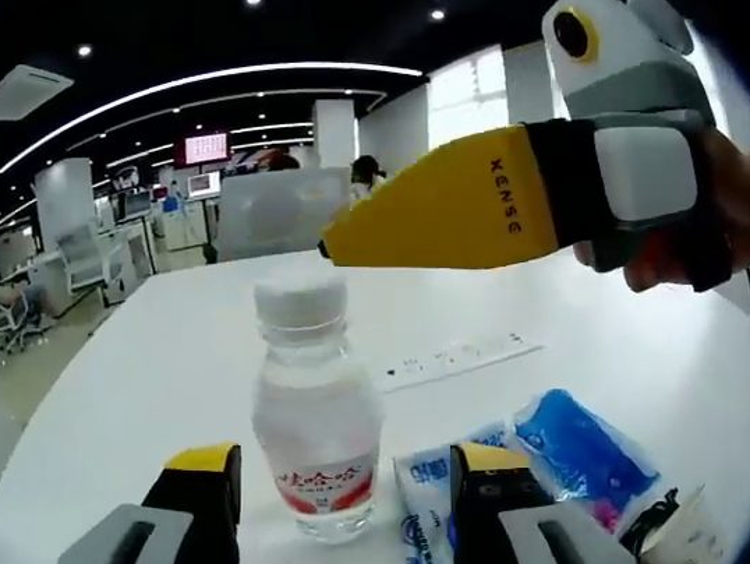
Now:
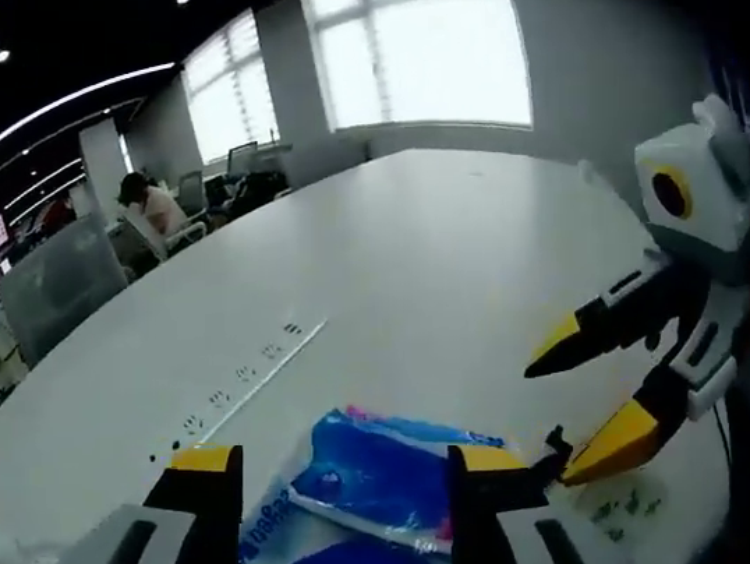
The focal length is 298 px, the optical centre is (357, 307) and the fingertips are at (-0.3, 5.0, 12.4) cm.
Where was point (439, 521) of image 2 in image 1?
[600, 498]
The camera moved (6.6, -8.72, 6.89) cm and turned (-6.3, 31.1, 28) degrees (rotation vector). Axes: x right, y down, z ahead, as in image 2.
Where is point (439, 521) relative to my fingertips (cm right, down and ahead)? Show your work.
Same point in image 1: (600, 498)
Lens distortion: too large to triangulate
Estimated depth: about 14.4 cm
Right of the camera: about 5.1 cm
Down from the camera: about 13.2 cm
Offset = (right, down, depth) - fingertips = (5.1, 13.2, 14.4) - (-0.3, 5.0, 12.4) = (5.4, 8.2, 2.0) cm
Would closing now pinch that exact spot? no
